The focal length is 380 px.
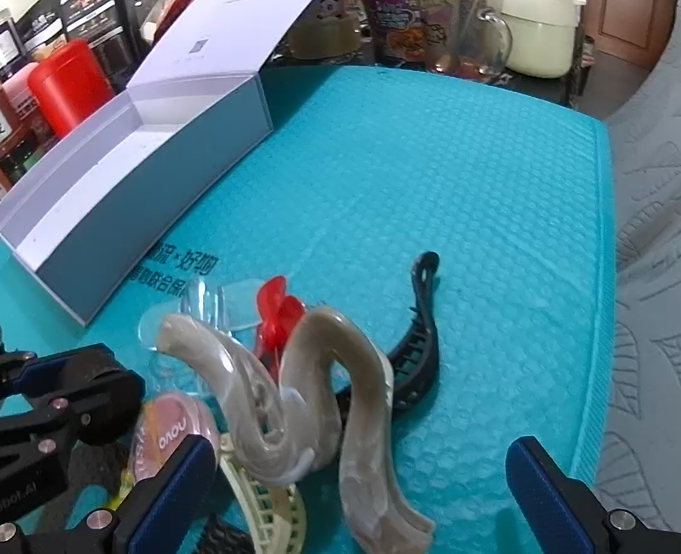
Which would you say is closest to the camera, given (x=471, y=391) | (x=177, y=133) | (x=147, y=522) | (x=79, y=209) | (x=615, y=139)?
(x=147, y=522)

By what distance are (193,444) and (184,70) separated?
0.360 m

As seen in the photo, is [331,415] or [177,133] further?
[177,133]

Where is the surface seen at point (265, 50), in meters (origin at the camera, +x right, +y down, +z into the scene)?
(-0.065, -0.195, 0.281)

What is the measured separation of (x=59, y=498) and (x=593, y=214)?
353 mm

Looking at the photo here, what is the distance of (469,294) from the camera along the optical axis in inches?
7.09

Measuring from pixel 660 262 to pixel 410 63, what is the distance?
0.350 m

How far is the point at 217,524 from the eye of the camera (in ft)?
0.430

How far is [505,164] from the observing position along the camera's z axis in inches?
9.15

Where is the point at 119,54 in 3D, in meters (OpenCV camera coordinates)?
(-0.329, -0.344, 0.429)

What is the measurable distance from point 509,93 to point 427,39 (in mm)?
109

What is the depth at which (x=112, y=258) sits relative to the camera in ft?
0.730

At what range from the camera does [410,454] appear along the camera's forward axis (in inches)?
5.46

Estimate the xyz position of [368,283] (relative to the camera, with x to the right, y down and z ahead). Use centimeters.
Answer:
(1.4, 0.3, 19.6)

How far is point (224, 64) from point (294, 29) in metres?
0.207

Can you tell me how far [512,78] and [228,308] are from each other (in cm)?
38.9

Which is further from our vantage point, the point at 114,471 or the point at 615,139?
the point at 615,139

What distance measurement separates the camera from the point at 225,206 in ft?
0.849

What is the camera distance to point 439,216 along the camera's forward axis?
8.49 inches

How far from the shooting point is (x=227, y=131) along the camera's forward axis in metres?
0.276

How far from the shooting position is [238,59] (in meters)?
0.290

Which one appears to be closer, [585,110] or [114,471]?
[114,471]

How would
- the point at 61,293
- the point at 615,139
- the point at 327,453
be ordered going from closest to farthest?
the point at 327,453 → the point at 61,293 → the point at 615,139
